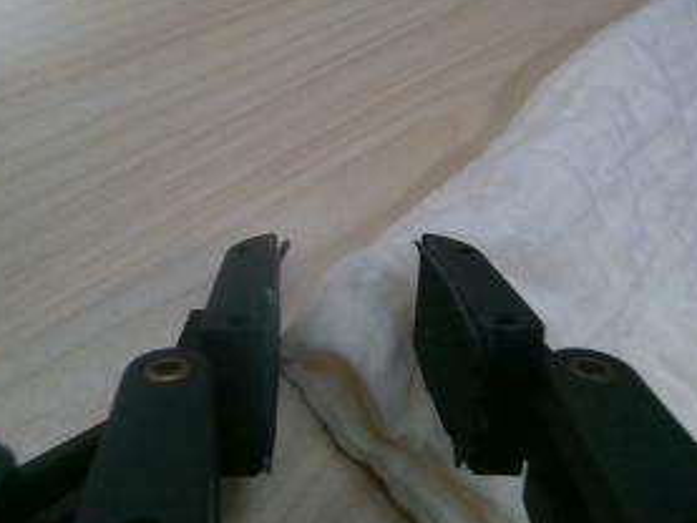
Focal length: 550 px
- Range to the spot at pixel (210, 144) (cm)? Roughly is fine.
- Its depth is about 13 centimeters.
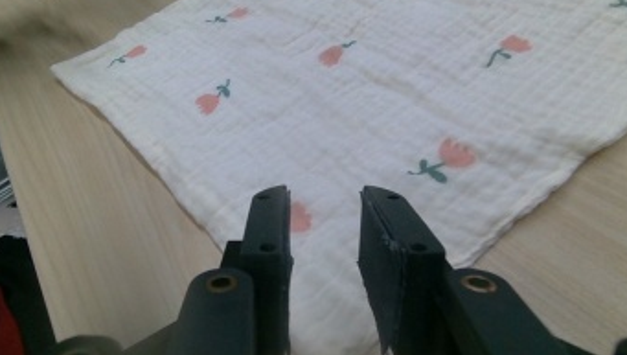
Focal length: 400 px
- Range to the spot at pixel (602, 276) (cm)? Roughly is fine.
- Its depth is about 14 centimeters.
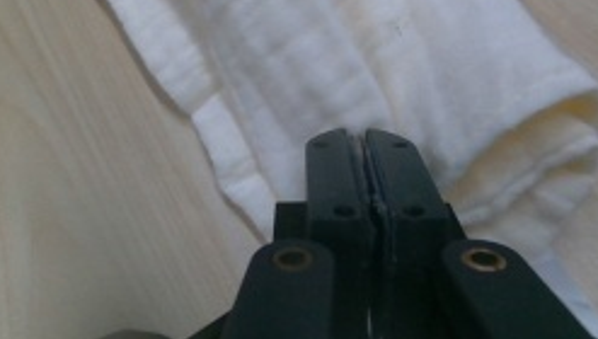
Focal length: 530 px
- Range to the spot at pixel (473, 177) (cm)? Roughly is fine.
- Its depth is about 9 centimeters.
